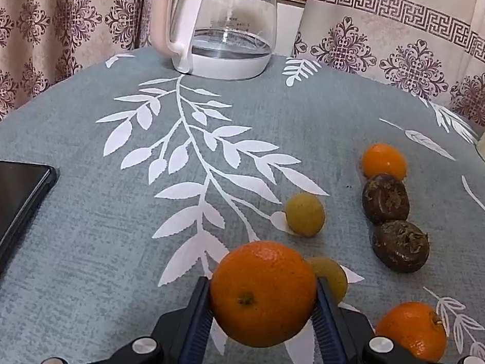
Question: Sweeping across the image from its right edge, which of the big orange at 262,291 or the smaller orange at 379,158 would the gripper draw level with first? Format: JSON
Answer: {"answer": "the smaller orange"}

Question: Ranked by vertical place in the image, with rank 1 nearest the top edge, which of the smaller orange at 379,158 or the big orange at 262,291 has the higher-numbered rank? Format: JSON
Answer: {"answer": "the big orange"}

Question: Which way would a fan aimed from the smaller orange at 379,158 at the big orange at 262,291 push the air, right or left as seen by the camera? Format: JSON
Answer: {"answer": "left"}

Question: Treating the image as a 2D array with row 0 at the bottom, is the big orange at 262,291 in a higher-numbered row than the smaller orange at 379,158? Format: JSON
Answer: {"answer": "no"}

